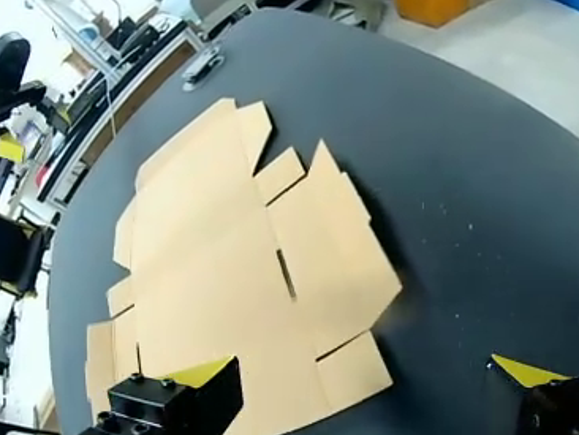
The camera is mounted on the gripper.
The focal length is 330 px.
**Question:** Between pixel column 473, row 407 and pixel column 356, row 173, how much farther out is the latter?
**Answer:** 11.8 cm.

**Question:** In this photo, does pixel column 369, row 16 lie less than 250 cm from the point the shot was taken from? True or false?
**Answer:** True.

**Question:** Please identify which of pixel column 190, row 239 and pixel column 465, row 413 is nearest the camera.
**Answer:** Pixel column 465, row 413.

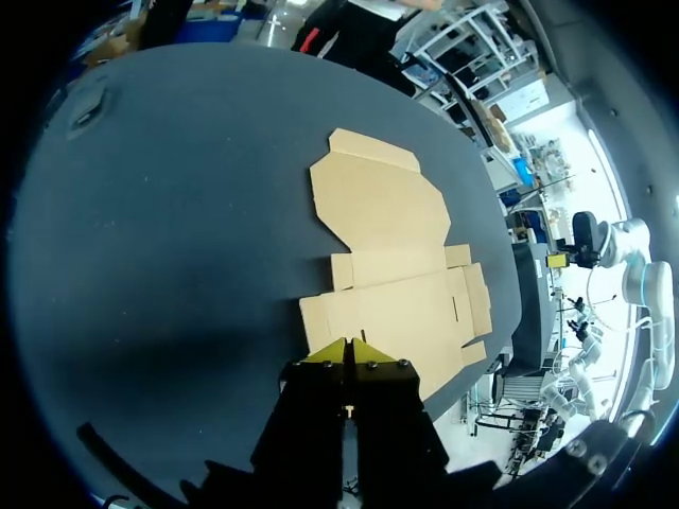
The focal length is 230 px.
**Question:** Between pixel column 260, row 405 and pixel column 486, row 100, how much farther out is the latter?
**Answer:** 216.8 cm.

**Question:** In this photo, does pixel column 195, row 331 lie less than 8 cm from the point the shot was taken from? True or false?
**Answer:** False.

**Question:** Please identify which of pixel column 460, row 210 and pixel column 316, row 110 is nearest the camera.
**Answer:** Pixel column 316, row 110.

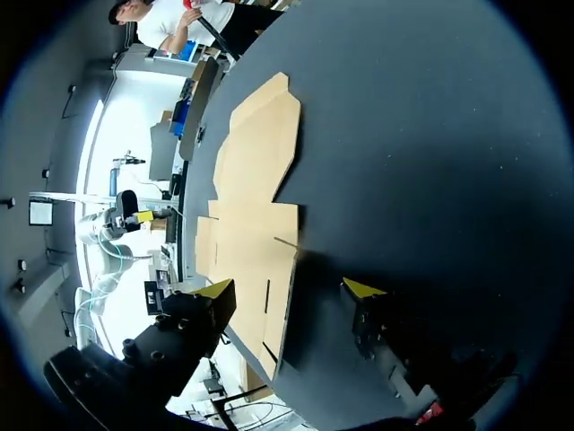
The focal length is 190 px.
**Question:** Between pixel column 173, row 302 and pixel column 343, row 129, how much farther out is the latter?
**Answer:** 5.8 cm.

**Question:** In this photo, does pixel column 315, row 333 lie less than 8 cm from the point the shot was taken from? True or false?
**Answer:** False.

**Question:** Please identify which of pixel column 446, row 155 and pixel column 169, row 135 is nearest the camera.
**Answer:** Pixel column 446, row 155.

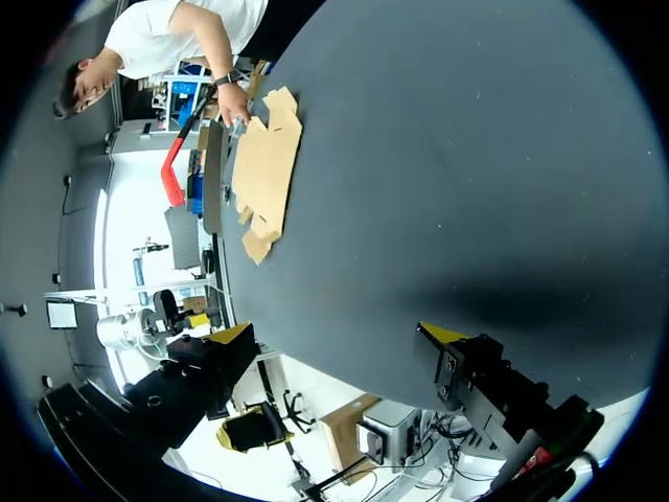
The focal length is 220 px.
**Question:** Between pixel column 432, row 352 and pixel column 209, row 266, how much farther out is the latter?
**Answer:** 129.1 cm.

**Question:** In this photo, does pixel column 312, row 320 lie less than 70 cm from the point the shot was taken from? True or false?
**Answer:** True.

**Question:** Please identify which of pixel column 255, row 284 and pixel column 296, row 142 is nearest the camera.
**Answer:** Pixel column 296, row 142.

